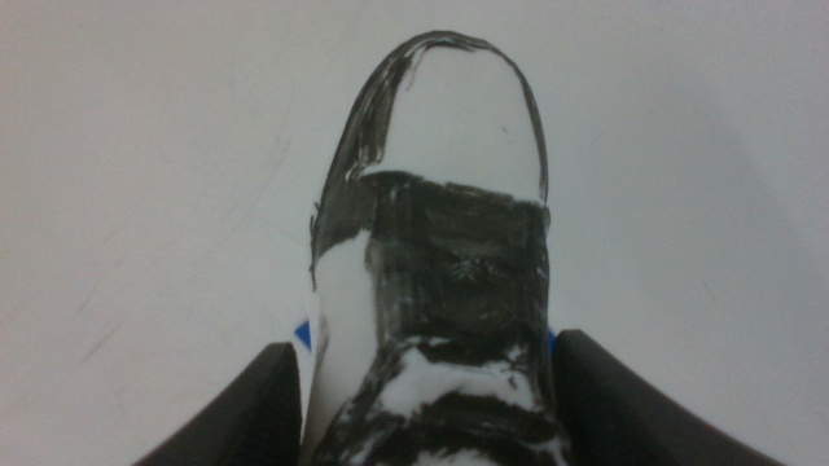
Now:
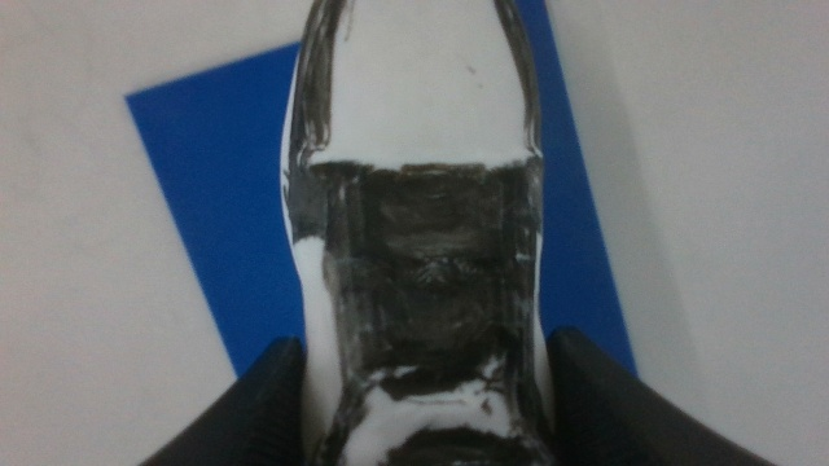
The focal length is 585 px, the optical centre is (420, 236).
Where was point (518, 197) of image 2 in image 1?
moved
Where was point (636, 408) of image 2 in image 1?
on the gripper
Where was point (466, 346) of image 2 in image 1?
moved
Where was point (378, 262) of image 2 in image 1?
moved
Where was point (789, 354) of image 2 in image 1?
[645, 330]
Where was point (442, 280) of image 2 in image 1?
moved
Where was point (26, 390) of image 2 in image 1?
out of view
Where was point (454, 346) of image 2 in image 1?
moved
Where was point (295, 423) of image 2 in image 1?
on the gripper
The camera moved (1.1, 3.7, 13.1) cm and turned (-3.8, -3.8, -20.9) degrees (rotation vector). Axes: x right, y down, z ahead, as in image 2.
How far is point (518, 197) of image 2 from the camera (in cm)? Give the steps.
Same point in image 1: it moved, so can't triangulate
Estimated depth ~ 10.1 cm
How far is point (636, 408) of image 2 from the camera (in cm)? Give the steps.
Same point in image 1: it moves with the camera, so can't triangulate
Estimated depth ~ 8.6 cm
